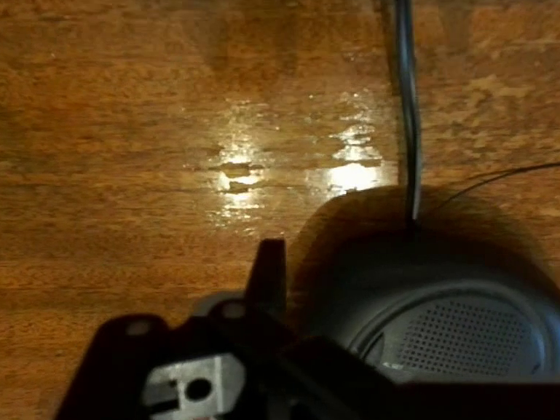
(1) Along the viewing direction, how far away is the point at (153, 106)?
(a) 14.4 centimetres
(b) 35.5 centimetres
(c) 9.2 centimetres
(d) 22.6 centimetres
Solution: (d)
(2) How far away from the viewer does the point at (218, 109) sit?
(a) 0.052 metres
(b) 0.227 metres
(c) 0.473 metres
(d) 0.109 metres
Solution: (b)
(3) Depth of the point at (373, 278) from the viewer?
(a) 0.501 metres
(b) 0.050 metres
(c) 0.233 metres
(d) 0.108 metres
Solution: (c)
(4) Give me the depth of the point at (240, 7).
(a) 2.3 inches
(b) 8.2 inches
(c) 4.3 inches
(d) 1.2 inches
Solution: (b)
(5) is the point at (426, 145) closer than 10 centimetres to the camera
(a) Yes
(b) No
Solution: (b)
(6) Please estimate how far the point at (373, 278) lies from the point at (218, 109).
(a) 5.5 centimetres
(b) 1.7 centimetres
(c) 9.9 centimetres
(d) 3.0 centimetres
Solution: (c)
